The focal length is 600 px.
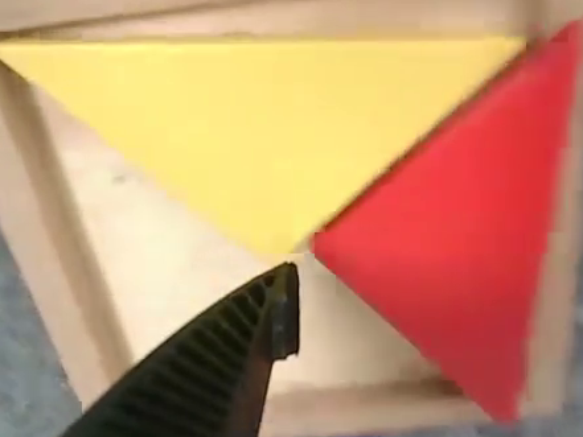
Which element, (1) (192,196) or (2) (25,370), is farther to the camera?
(2) (25,370)

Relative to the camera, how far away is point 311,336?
6.21 inches

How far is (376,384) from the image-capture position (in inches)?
6.43

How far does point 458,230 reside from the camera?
0.130 m

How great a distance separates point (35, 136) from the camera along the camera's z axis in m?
0.129

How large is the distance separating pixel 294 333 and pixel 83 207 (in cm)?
5.8

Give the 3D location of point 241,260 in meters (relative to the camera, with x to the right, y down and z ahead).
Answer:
(-0.012, 0.010, 0.146)

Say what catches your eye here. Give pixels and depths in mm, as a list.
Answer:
- large yellow triangle [258,126]: 120 mm
- red triangle [468,244]: 132 mm

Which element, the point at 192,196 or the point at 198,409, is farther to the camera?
the point at 192,196

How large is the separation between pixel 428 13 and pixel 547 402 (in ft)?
0.365

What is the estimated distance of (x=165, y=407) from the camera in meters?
0.089

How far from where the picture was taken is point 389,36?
0.372 ft

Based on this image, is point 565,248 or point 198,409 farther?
point 565,248

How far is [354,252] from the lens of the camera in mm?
133

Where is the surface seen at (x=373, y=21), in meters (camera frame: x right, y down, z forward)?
(0.016, -0.038, 0.114)

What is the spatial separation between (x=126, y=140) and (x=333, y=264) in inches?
2.02

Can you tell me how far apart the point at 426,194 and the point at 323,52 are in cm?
3.7

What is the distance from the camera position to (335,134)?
121 mm
